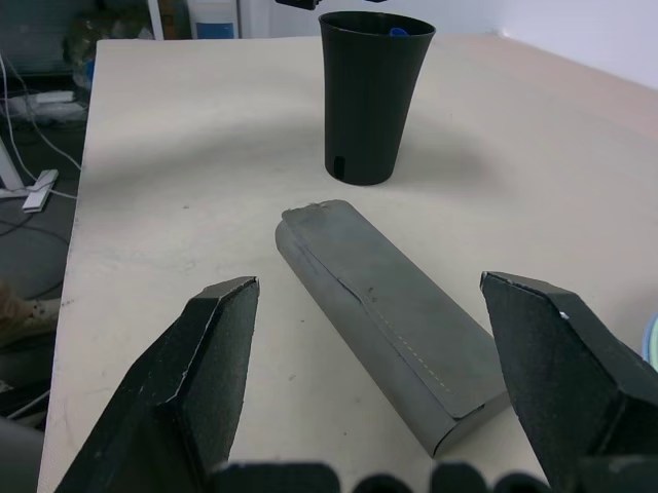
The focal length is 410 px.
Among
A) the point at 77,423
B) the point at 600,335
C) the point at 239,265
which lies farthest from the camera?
the point at 239,265

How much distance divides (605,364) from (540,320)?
0.051 ft

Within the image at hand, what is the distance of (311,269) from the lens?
0.218m

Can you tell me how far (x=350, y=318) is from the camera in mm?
194

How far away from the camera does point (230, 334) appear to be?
0.081m

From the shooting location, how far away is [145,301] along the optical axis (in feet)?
0.704

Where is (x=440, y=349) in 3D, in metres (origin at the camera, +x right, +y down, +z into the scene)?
(0.048, 0.042, 0.170)

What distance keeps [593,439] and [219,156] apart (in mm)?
325

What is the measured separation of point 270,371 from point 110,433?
13.5 cm

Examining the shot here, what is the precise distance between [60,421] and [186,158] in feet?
0.733

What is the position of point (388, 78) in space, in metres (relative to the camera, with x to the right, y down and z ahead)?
(0.041, -0.111, 0.264)

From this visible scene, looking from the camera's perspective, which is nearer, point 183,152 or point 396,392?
point 396,392

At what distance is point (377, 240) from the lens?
226mm

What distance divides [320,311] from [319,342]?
21 mm

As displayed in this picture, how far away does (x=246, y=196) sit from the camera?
298 millimetres

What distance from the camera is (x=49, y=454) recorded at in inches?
6.05

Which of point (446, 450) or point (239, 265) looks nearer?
point (446, 450)

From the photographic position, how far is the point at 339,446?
164 millimetres

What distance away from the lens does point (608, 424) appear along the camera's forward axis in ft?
0.199

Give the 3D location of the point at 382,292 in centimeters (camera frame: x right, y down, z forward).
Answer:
(2.8, 2.1, 19.5)

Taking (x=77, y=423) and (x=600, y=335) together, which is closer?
(x=600, y=335)

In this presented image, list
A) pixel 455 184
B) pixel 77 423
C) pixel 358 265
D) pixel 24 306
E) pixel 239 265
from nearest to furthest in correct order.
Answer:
pixel 77 423 < pixel 358 265 < pixel 239 265 < pixel 455 184 < pixel 24 306

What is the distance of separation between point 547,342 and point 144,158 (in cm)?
32.9
